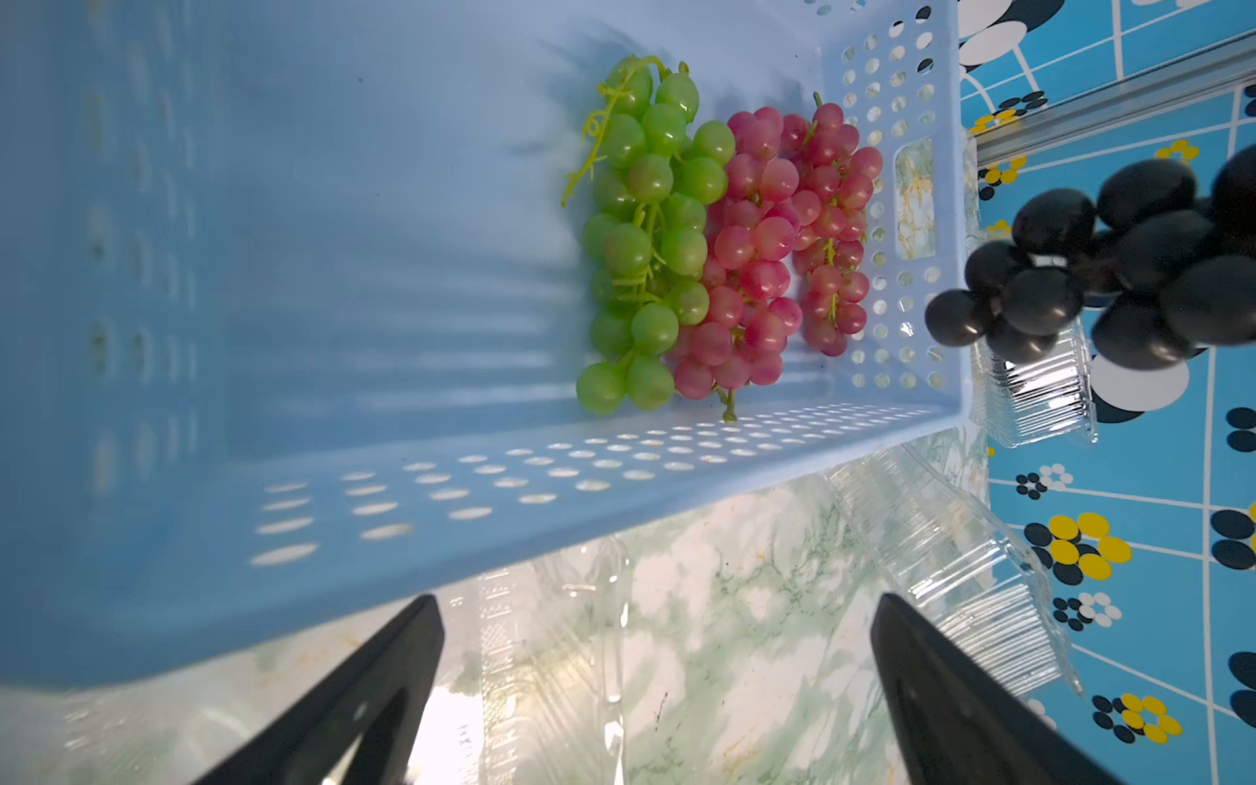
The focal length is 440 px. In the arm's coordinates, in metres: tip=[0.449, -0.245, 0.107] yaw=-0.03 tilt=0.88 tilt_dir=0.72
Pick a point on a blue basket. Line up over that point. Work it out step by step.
Blue basket: pixel (298, 432)
Where the gripper would land: (491, 533)
Gap right in the image ≈ -0.057 m
Gap up in the image ≈ 0.036 m
Image right, in the arm's axes = (cos(yaw), sin(yaw)) = (cos(-0.03), sin(-0.03)) = (1.000, -0.030)
Image up, in the arm's axes = (-sin(yaw), cos(yaw)) = (0.030, 1.000)
Move = gap right × image right + gap up × image up = -0.057 × (1.000, -0.030) + 0.036 × (0.030, 1.000) = (-0.056, 0.038) m
Target = tip + move = (0.449, -0.245) + (-0.056, 0.038) = (0.393, -0.207) m
Distance to move = √((-0.056)² + 0.038²) = 0.068 m
Lined up already (within 0.02 m)? 0.068 ≥ 0.02, so no
